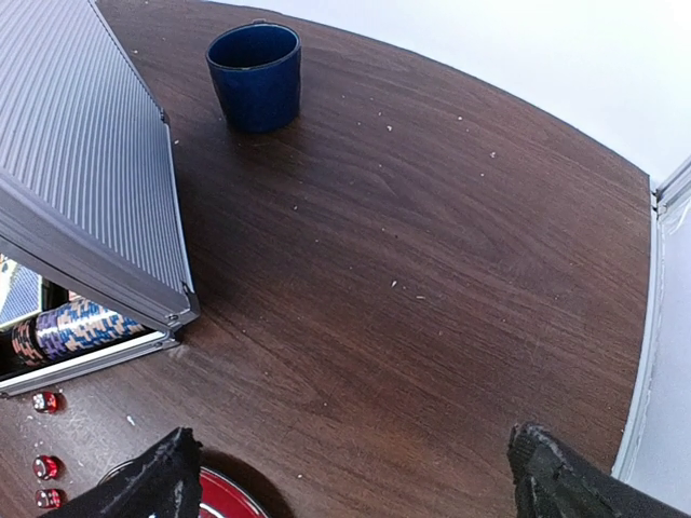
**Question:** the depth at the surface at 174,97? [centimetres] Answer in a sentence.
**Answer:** The depth at the surface at 174,97 is 37.6cm.

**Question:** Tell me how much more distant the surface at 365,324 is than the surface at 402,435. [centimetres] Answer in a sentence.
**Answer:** The surface at 365,324 is farther from the camera than the surface at 402,435 by 3.6cm.

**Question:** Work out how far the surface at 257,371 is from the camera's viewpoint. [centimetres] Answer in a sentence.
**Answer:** The z-distance from the camera to the surface at 257,371 is 24.9cm.

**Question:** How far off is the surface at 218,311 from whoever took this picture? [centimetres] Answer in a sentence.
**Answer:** Relative to the camera, the surface at 218,311 sits at a depth of 26.7cm.

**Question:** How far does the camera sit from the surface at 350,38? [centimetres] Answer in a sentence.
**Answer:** From where the picture was taken, the surface at 350,38 is about 44.4cm away.

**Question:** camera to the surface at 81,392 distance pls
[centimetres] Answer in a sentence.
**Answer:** Measured from the camera, the surface at 81,392 is 22.6cm away.

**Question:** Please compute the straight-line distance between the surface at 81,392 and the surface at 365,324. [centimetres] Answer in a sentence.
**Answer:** A string stretched from the surface at 81,392 to the surface at 365,324 would measure 24.0cm.

